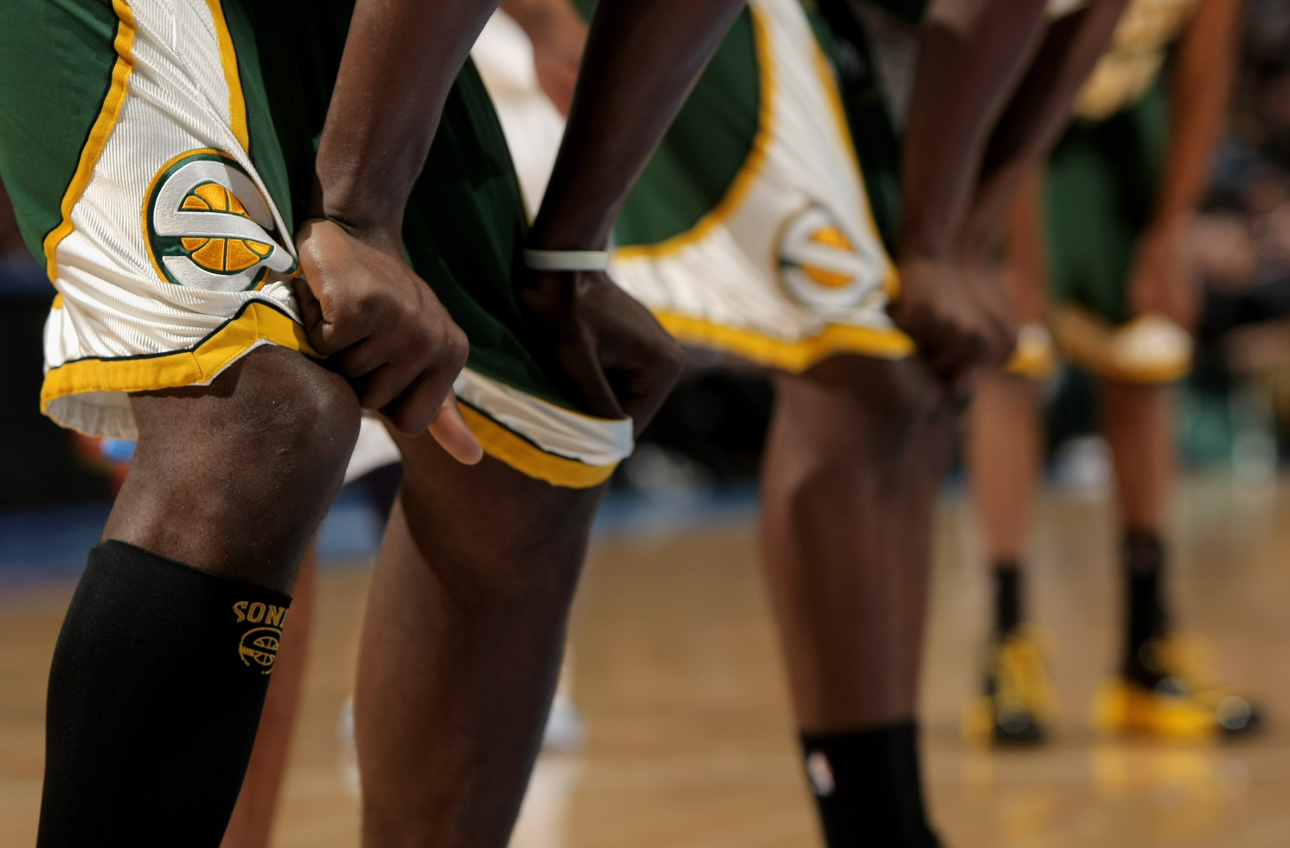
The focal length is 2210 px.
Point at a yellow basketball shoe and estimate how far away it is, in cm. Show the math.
Position in the image: (1175, 696)
Endpoints: (1095, 696), (1255, 706)
Size in pixels = √((1255 - 1095)² + (706 - 696)²) = 160 px
Real size ≈ 25.5 cm
Depth = focal length · real size / size in pixels = 2210 · 25.5 / 160 = 352.2 cm
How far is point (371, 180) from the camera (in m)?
1.55
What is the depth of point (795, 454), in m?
2.27
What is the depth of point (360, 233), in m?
1.55
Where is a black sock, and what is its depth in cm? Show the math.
Position in the image: (152, 701)
Endpoints: (114, 843), (188, 567)
Size in pixels = √((188 - 114)² + (843 - 567)²) = 286 px
Real size ≈ 18.8 cm
Depth = focal length · real size / size in pixels = 2210 · 18.8 / 286 = 145.3 cm
